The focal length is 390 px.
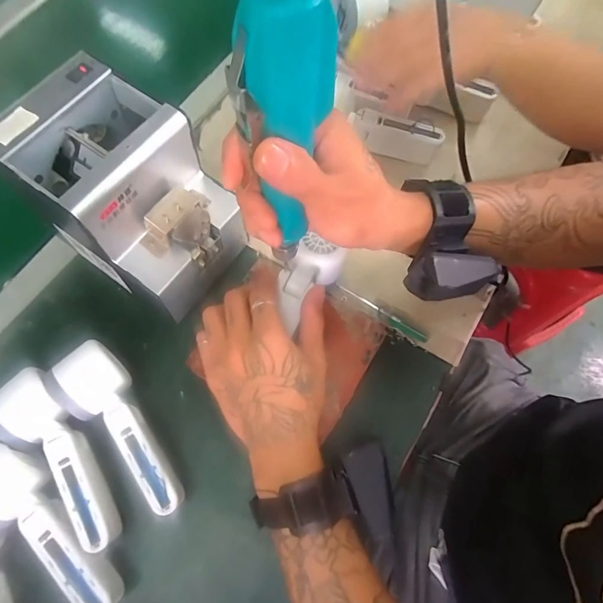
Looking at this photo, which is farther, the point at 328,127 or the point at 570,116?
the point at 570,116

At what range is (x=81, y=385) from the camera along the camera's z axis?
312 millimetres

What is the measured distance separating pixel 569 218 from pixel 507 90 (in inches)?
6.65

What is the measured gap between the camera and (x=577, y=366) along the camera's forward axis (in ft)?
3.77

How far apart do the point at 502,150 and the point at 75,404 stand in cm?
56.6

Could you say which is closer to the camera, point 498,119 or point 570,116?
point 570,116

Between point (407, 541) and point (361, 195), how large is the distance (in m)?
0.43

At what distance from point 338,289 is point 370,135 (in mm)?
191

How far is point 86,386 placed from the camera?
31.4 centimetres

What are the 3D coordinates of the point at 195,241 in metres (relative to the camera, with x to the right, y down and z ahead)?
(-0.098, -0.054, 0.351)

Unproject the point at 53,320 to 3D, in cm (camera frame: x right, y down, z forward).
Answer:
(-25.3, 2.0, 37.4)

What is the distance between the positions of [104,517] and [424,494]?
37.4cm

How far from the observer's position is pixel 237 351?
0.30 metres

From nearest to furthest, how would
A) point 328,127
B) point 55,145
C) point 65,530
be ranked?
point 328,127 → point 65,530 → point 55,145

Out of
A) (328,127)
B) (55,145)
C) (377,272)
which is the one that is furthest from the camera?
(377,272)

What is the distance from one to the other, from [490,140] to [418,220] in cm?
31.7

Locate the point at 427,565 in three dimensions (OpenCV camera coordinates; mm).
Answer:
(142, 304, 439)

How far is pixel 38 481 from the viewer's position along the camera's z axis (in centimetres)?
29.7

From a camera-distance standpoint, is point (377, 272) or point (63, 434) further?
point (377, 272)

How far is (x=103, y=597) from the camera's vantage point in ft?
0.88

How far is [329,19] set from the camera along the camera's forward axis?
175mm

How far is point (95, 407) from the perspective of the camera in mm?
319

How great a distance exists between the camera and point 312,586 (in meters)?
0.25
